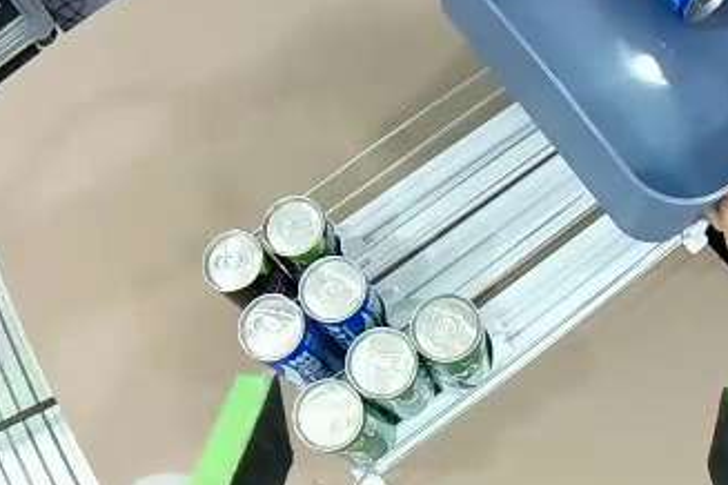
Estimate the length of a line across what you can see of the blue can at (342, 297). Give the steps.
Physical size ≈ 5.0 cm
Opposite edges: (312, 319), (366, 280)
Apparent size = sqrt((366 - 312)^2 + (319 - 280)^2) = 67 px
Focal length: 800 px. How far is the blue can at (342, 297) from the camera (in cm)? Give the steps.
Distance = focal length * physical size / apparent size = 800 * 5.0 / 67 = 59.7 cm
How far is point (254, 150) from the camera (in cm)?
80.2
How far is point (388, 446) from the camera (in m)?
0.650
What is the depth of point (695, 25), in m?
0.582
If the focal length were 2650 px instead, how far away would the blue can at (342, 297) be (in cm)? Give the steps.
Distance = focal length * physical size / apparent size = 2650 * 5.0 / 67 = 197.8 cm
